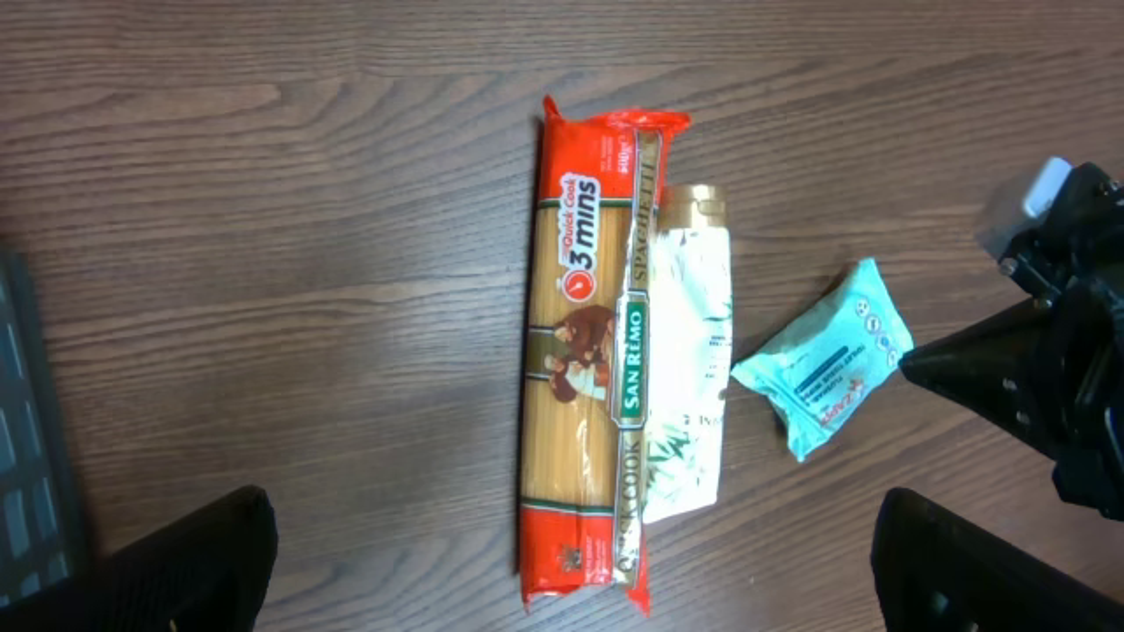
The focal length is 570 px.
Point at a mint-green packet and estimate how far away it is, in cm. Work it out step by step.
Location: (829, 359)
Edges: (799, 317), (865, 395)
Size in the image = √((865 - 799)² + (395 - 317)²) = 102 px
True size ≈ 7.0 cm
Distance from the camera = focal length · true size / size in the image = 570 · 7.0 / 102 = 39.1 cm
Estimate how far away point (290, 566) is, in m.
0.332
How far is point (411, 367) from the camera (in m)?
0.349
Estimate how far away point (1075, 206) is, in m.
0.210
